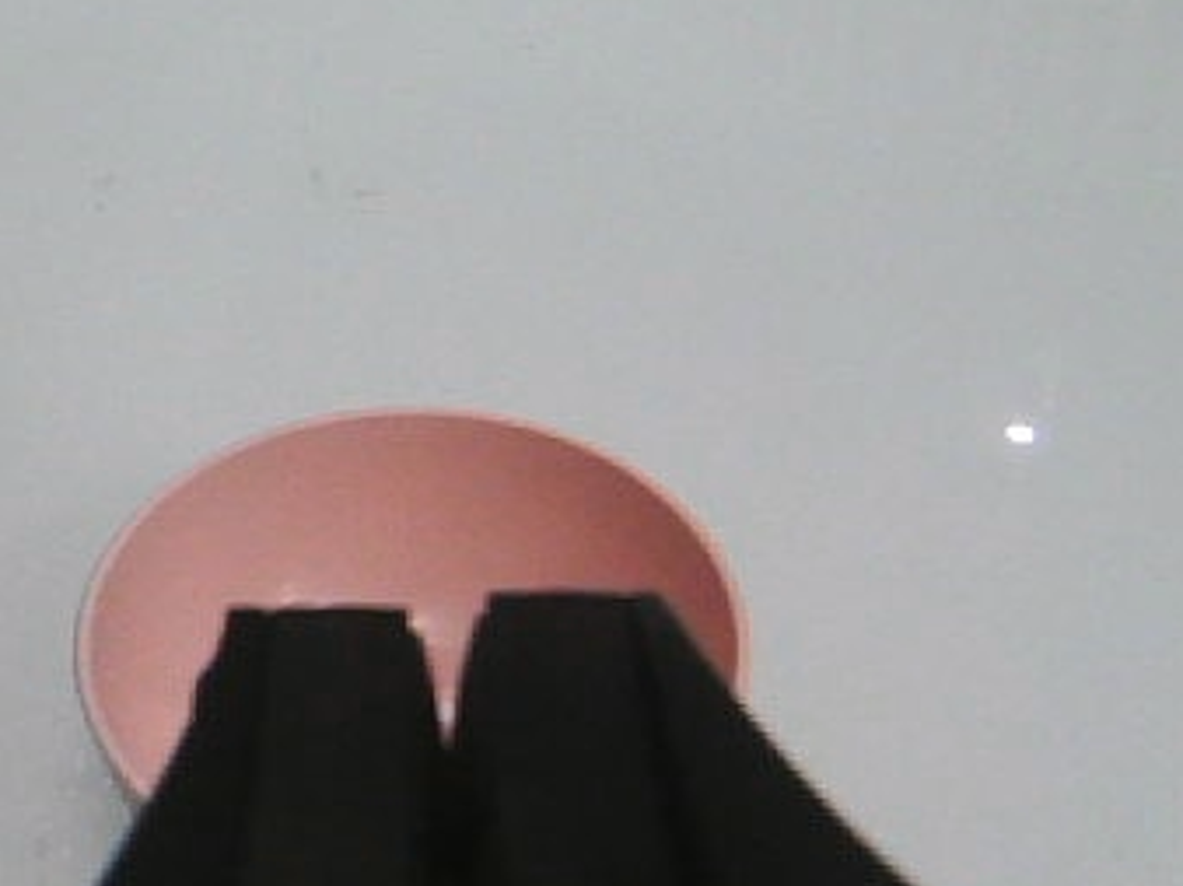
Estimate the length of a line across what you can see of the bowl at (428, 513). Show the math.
True span ≈ 13.3 cm
Opposite edges: (78, 635), (694, 523)
Span in the image = √((694 - 78)² + (635 - 523)²) = 626 px
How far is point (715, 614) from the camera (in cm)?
35.5
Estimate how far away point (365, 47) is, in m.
0.706
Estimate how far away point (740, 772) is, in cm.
9.0
